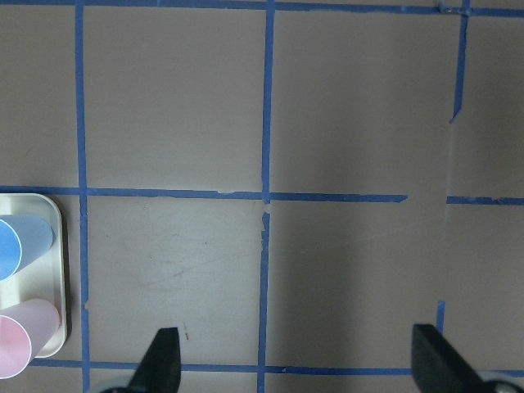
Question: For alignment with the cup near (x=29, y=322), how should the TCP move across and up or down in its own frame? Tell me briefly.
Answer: Shift 0.289m to the left and 0.120m down.

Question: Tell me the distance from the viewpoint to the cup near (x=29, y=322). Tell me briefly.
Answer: About 0.442m from the camera.

